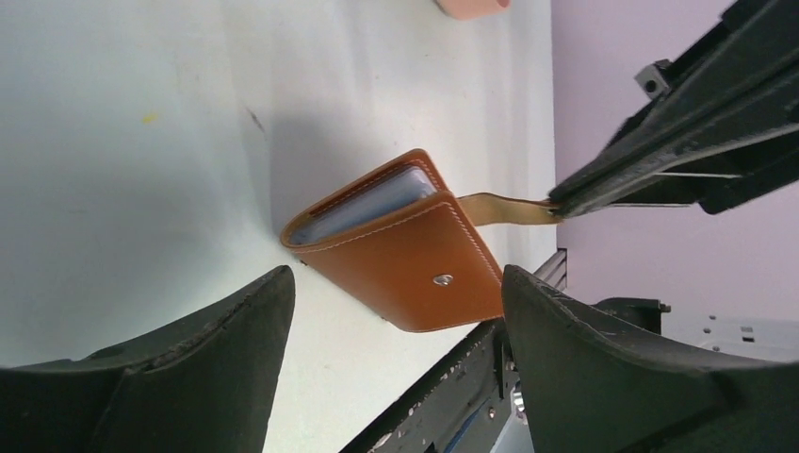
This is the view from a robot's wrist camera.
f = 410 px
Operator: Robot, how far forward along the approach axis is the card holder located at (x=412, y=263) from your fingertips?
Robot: Around 0.7in to go.
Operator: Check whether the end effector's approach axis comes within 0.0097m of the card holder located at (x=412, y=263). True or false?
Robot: False.
